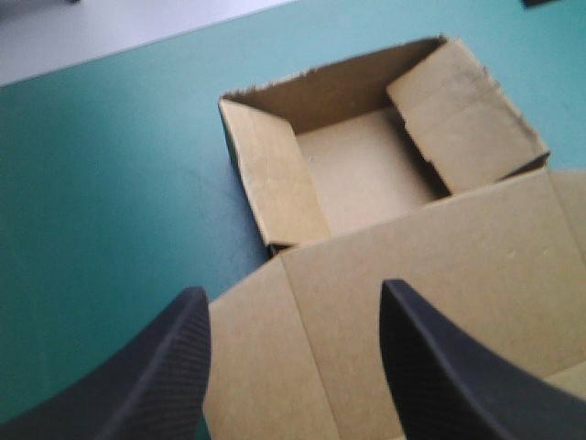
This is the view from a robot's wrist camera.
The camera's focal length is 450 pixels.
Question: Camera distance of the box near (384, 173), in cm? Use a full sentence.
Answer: Seen from the camera, the box near (384, 173) lies at a depth of 54.3 centimetres.

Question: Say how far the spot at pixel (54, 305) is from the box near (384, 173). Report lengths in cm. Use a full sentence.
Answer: Measured point to point, the spot at pixel (54, 305) and the box near (384, 173) are 38.9 centimetres apart.

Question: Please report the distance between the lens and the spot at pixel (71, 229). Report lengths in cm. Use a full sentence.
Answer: Seen from the camera, the spot at pixel (71, 229) lies at a depth of 51.6 centimetres.

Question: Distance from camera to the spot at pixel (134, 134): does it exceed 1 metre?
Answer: No.

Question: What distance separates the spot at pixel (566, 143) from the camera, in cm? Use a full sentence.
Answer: In this image, the depth of the spot at pixel (566, 143) is roughly 57.1 centimetres.

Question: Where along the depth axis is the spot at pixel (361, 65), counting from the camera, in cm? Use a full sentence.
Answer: The spot at pixel (361, 65) appears at a camera distance of 50.0 centimetres.

